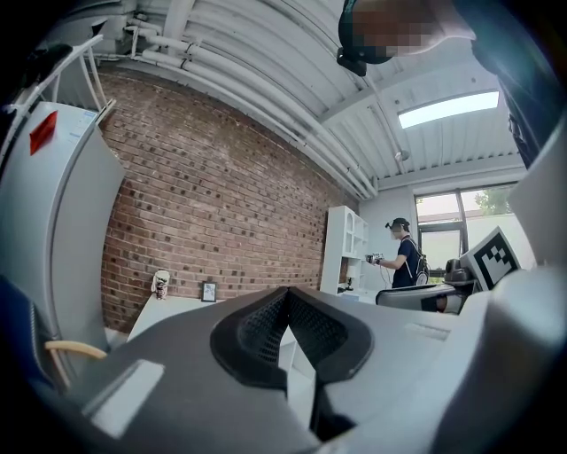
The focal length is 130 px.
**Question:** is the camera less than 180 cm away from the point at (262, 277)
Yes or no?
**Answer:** yes

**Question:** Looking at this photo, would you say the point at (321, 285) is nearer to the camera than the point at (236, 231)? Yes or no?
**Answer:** no

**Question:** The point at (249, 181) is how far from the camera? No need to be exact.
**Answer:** approx. 114 cm

